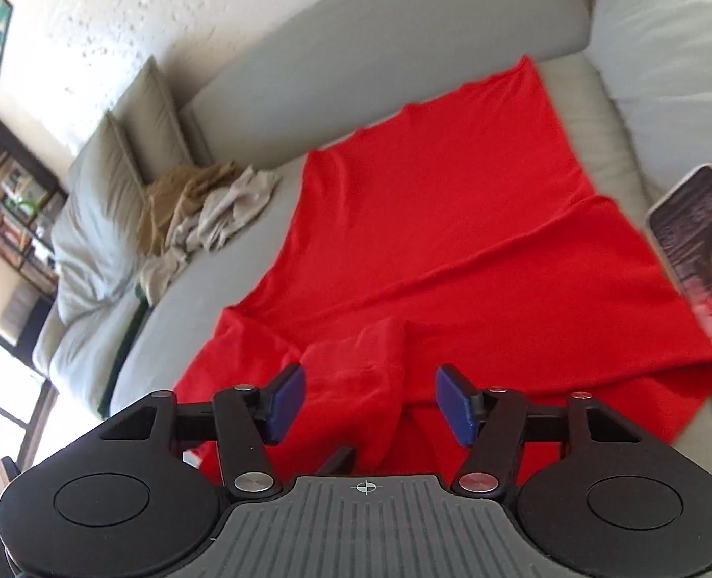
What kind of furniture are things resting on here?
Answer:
A light grey sofa
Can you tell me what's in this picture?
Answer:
A red garment is spread out on a light grey sofa in front of a two-fingered gripper, with pillows, crumpled brown and beige cloth, and part of a phone also in view.
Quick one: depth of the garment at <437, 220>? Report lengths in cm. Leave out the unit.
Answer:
35.0
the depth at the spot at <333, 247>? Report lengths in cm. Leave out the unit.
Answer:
42.5
